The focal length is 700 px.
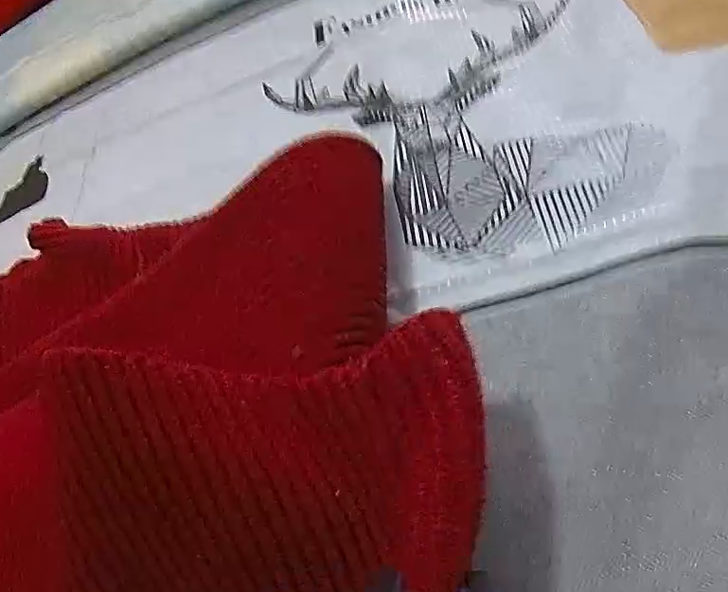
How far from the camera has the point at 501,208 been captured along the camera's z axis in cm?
28.2

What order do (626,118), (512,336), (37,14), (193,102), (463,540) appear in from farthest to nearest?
(37,14)
(193,102)
(626,118)
(512,336)
(463,540)

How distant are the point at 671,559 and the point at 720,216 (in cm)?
13.4

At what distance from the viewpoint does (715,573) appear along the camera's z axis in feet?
0.550

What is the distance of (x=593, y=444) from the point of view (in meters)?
0.206

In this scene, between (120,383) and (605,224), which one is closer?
(120,383)

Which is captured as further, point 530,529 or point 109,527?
point 530,529

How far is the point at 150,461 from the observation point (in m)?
0.151

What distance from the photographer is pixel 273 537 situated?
0.147 meters

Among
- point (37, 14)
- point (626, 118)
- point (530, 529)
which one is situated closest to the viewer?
point (530, 529)

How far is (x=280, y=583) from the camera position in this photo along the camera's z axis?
145mm

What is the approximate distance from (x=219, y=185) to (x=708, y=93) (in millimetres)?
245

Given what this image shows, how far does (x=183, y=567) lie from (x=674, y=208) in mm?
212

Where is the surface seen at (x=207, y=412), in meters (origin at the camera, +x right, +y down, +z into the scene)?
(-0.035, 0.025, 0.155)

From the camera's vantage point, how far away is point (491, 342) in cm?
24.4

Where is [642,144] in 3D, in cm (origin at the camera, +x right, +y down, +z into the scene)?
(11.4, -6.7, 27.8)

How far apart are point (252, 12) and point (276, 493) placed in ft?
1.435

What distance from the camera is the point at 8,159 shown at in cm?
51.9

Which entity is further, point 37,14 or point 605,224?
point 37,14

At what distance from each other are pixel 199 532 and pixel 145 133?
0.349 metres

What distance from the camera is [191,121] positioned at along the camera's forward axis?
1.396 ft

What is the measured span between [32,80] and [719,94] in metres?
0.559

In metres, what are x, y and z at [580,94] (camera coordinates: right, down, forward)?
(0.098, -0.097, 0.311)
